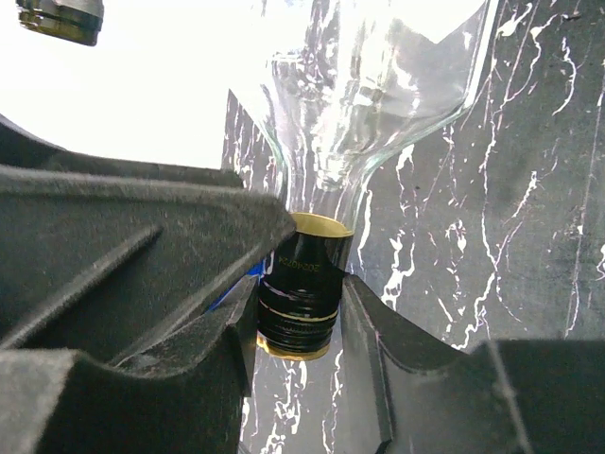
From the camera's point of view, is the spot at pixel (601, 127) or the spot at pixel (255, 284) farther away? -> The spot at pixel (601, 127)
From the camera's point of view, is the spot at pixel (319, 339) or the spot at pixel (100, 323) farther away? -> The spot at pixel (319, 339)
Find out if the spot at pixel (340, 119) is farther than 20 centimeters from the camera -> No
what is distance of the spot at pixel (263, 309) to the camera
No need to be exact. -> 13 centimeters
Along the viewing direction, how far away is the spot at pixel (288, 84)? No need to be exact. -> 12 centimeters
